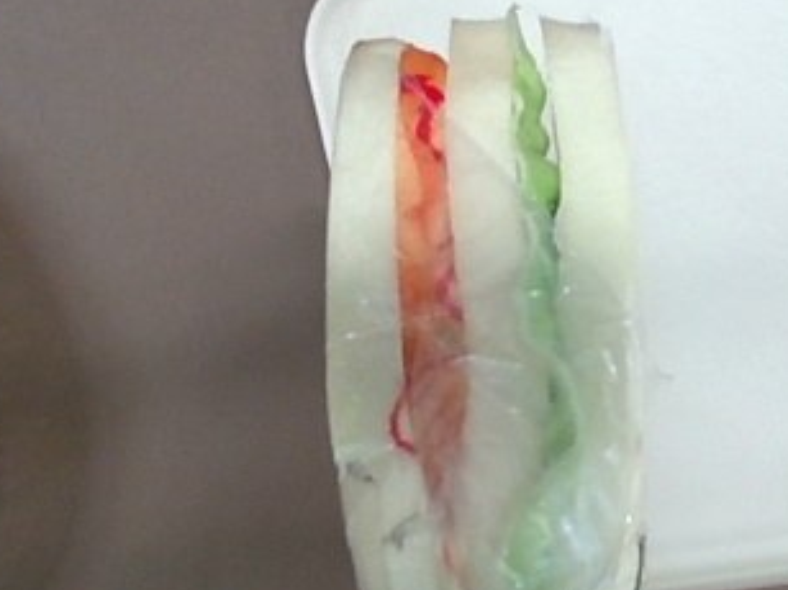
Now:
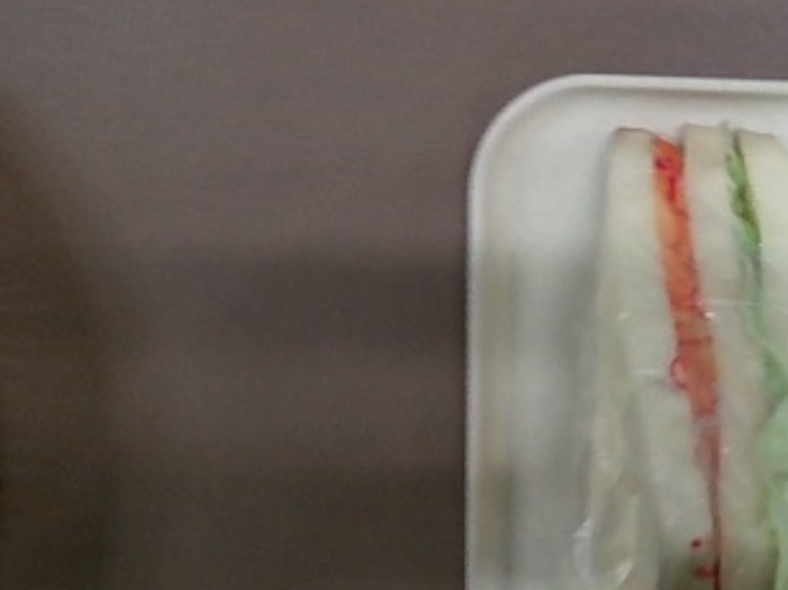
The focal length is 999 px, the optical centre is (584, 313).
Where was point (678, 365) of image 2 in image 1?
moved
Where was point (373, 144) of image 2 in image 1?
[228, 57]
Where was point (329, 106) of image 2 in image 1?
[187, 34]
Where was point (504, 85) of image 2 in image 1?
out of view
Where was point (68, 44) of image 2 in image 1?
out of view
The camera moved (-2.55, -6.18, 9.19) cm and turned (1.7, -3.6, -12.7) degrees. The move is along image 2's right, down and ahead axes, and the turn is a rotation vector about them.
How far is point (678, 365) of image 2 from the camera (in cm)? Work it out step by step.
Match in image 1: it moved, so can't triangulate
Depth ≈ 25.6 cm
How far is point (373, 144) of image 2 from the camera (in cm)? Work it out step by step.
Match in image 1: (228, 57)
Lens distortion: small
Corrected for the turn = (228, 57) rotated by (-1.7, 3.6, 12.7) degrees = (359, 29)
Shift in y = 29 - 144 = -115 px
Pixels from centre = 29 - 313 = -284 px
Depth = (focal length * move down - pixels from centre * move ahead) / shift = (999 * (-6.18) - (-284) * 9.19) / (-115) = (-6173.82 - (-2609.96)) / (-115) = -3563.86 / (-115) = 31.0 cm
